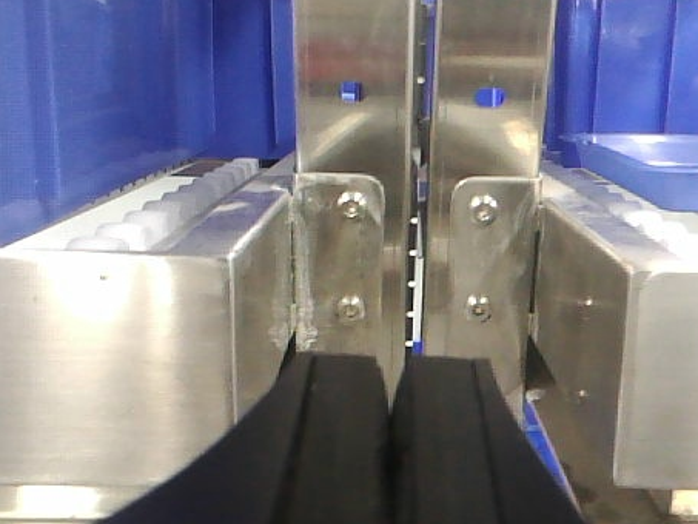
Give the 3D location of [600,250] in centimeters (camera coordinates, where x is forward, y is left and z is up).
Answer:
(24.2, -8.0, 0.4)

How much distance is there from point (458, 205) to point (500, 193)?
0.02 metres

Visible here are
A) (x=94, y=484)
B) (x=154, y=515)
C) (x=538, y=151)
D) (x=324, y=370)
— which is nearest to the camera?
(x=154, y=515)

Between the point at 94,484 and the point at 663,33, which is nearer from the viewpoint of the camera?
the point at 94,484

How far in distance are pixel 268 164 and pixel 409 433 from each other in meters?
0.59

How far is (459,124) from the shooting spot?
12.58 inches

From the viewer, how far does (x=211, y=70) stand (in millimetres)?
642

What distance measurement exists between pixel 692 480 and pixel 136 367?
0.17m

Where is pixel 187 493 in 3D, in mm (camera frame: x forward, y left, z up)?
(76, 16, -23)

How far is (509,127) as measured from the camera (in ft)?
1.04

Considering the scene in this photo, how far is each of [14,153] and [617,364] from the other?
0.26 m

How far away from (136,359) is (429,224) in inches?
6.07

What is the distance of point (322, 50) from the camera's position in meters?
0.31

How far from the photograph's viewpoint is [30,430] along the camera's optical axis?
220 millimetres

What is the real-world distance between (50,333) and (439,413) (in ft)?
0.50

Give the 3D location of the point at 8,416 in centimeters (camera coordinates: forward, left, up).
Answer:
(21.9, 9.5, -4.3)

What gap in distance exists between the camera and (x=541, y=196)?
32.2cm

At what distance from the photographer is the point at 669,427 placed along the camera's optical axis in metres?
0.22

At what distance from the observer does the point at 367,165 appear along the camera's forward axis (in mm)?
325

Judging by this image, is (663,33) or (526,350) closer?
(526,350)

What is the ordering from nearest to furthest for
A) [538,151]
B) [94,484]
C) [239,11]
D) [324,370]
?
[324,370]
[94,484]
[538,151]
[239,11]

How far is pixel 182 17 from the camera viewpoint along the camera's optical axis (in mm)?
546

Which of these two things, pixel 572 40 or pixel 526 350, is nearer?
pixel 526 350
